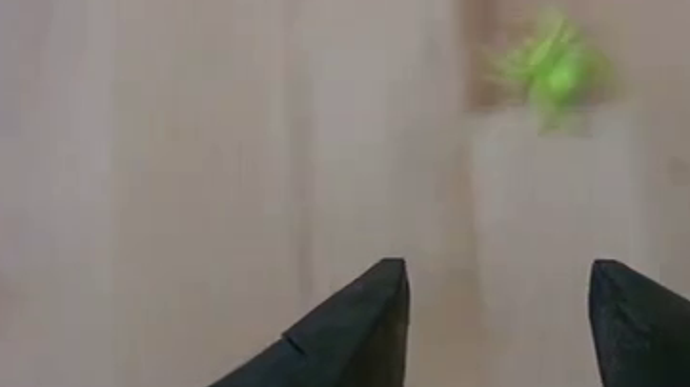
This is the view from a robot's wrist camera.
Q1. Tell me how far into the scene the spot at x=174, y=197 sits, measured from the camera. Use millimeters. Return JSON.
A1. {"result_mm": 160}

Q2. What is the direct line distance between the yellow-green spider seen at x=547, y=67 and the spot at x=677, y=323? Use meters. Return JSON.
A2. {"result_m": 0.098}

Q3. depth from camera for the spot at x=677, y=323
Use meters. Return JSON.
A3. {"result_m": 0.074}

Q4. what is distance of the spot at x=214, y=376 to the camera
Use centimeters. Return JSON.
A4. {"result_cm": 15.3}

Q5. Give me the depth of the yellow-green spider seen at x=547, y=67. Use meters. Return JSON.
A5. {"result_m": 0.157}

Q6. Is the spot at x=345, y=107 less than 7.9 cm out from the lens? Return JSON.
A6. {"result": false}

